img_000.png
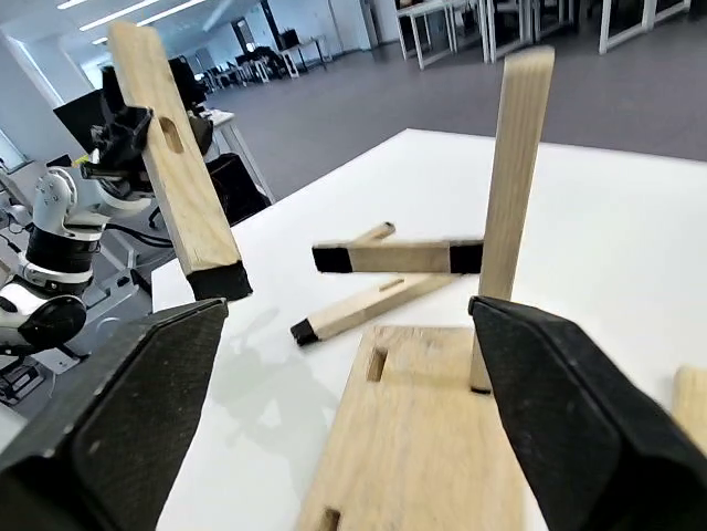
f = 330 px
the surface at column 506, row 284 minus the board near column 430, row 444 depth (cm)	-5.1
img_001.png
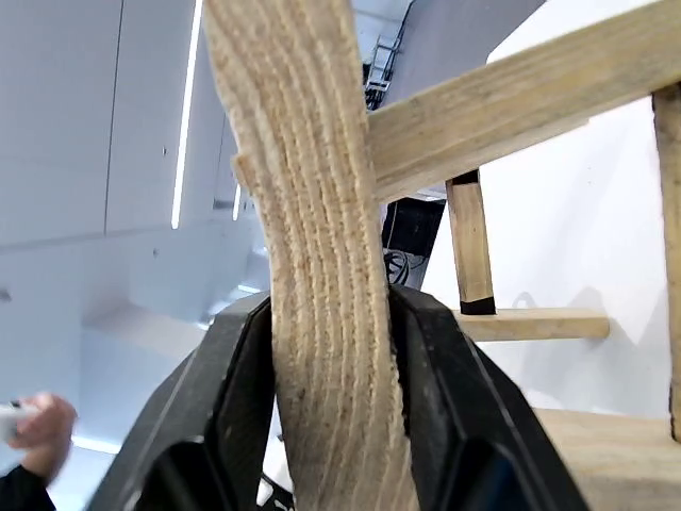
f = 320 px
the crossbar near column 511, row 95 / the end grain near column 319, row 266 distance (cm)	7.0
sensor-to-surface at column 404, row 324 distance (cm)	7.3
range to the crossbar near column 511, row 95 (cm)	8.7
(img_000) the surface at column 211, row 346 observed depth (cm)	9.0
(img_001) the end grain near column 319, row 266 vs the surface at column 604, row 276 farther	surface at column 604, row 276
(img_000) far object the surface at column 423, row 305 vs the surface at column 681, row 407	surface at column 423, row 305
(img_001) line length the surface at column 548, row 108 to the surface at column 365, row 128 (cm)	5.4
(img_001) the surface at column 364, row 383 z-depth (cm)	7.2
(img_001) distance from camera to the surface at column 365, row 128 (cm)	7.5
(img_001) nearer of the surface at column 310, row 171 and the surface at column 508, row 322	surface at column 310, row 171
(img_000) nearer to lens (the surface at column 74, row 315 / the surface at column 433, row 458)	surface at column 433, row 458
